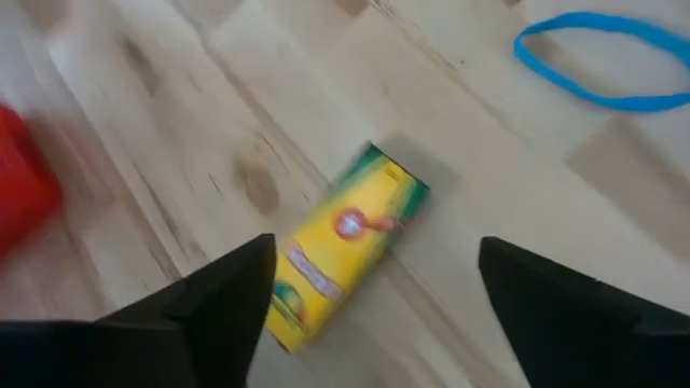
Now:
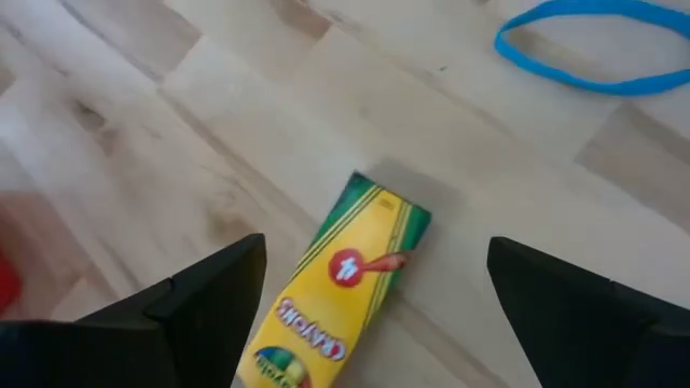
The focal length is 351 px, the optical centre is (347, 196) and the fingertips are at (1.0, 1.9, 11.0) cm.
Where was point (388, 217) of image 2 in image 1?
[390, 184]
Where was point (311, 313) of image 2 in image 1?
[314, 257]
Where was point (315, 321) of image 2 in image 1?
[317, 265]
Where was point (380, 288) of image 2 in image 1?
[375, 245]
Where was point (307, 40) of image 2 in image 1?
[344, 17]
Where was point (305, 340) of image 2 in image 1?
[307, 279]
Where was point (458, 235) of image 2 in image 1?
[450, 210]
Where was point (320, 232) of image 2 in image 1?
[330, 191]
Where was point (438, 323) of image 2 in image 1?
[420, 281]
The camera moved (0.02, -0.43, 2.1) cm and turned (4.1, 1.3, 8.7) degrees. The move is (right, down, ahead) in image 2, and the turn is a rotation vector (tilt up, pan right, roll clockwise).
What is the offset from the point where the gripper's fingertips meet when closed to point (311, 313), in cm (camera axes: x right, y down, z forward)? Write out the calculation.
Same point in image 1: (314, 257)
Lens distortion: small
With the camera's turn undone = (314, 257) rotated by (-4.1, -1.3, -8.7) degrees = (317, 288)
Shift in y = 288 - 313 = -25 px
Pixels from centre = 288 - 196 = 92 px
Depth = (focal length * move down - pixels from centre * move ahead) / shift = (351 * (-0.43) - 92 * 2.1) / (-25) = (-150.93 - 193.2) / (-25) = -344.13 / (-25) = 13.8 cm
Right of the camera = (x - centre x) * depth / focal length = (311 - 347) * 13.8 / 351 = -1.4 cm
Down from the camera = (y - centre y) * depth / focal length = (313 - 196) * 13.8 / 351 = 4.6 cm
Offset = (right, down, depth) - fingertips = (-1.4, 4.6, 13.8) - (1.0, 1.9, 11.0) = (-2.4, 2.7, 2.8) cm
Would the fingertips close on that exact spot? no
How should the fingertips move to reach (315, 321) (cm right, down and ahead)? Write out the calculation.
Same point in image 1: (317, 265)
Lens distortion: small
With the camera's turn undone = (317, 265) rotated by (-4.1, -1.3, -8.7) degrees = (321, 296)
Shift in y = 296 - 321 = -25 px
Pixels from centre = 296 - 196 = 100 px
Depth = (focal length * move down - pixels from centre * move ahead) / shift = (351 * (-0.43) - 100 * 2.1) / (-25) = (-150.93 - 210) / (-25) = -360.93 / (-25) = 14.4 cm
Right of the camera = (x - centre x) * depth / focal length = (315 - 347) * 14.4 / 351 = -1.3 cm
Down from the camera = (y - centre y) * depth / focal length = (321 - 196) * 14.4 / 351 = 5.1 cm
Offset = (right, down, depth) - fingertips = (-1.3, 5.1, 14.4) - (1.0, 1.9, 11.0) = (-2.3, 3.2, 3.4) cm
Would the fingertips close on that exact spot? no
